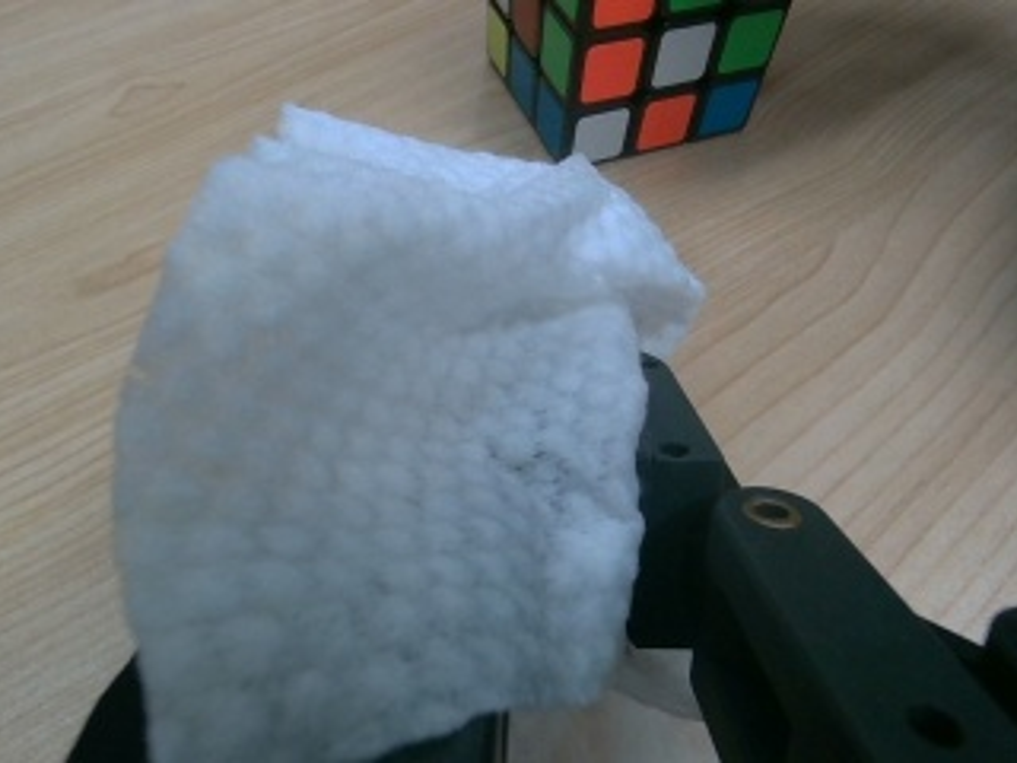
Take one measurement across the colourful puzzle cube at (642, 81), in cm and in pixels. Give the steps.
Actual size ≈ 6.8 cm
Edge pixels: (503, 81), (761, 81)
Apparent size = 761 - 503 = 258 px
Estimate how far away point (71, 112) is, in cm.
18.6
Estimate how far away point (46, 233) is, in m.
0.16
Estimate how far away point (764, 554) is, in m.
0.06
